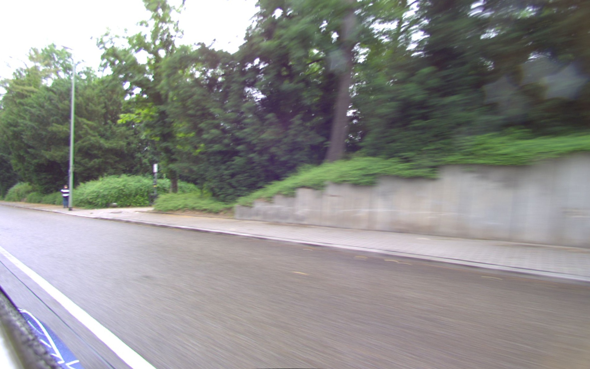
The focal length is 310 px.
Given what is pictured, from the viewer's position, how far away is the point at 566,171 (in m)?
5.86

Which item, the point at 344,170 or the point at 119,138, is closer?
the point at 344,170

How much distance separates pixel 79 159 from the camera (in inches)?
939

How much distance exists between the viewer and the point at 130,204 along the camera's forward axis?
2285 cm

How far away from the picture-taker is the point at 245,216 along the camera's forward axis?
453 inches

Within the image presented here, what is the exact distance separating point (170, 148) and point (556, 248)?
14.5 metres

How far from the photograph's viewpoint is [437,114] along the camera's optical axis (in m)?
7.15

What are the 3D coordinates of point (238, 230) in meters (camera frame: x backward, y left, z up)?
(-9.06, 1.54, -1.34)

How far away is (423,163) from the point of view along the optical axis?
24.5ft

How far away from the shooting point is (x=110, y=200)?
21314mm

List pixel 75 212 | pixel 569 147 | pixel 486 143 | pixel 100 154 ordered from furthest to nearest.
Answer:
pixel 100 154
pixel 75 212
pixel 486 143
pixel 569 147

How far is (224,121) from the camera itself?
11927 mm

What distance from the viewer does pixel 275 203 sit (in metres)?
10.5

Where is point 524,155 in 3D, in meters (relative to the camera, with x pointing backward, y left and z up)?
(-6.23, -4.76, 0.55)

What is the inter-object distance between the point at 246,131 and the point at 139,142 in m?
22.0

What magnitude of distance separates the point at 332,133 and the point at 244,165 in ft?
11.9

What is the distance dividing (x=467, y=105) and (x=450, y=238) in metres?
3.02

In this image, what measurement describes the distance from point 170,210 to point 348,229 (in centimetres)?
1022

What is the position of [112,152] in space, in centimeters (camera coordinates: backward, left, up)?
(-2531, 1468, 243)

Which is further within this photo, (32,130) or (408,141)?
(32,130)

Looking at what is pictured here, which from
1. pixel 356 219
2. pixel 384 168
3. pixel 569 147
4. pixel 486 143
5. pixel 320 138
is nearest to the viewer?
pixel 569 147

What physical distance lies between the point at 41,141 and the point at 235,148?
22233 millimetres

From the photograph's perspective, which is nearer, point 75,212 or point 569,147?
point 569,147
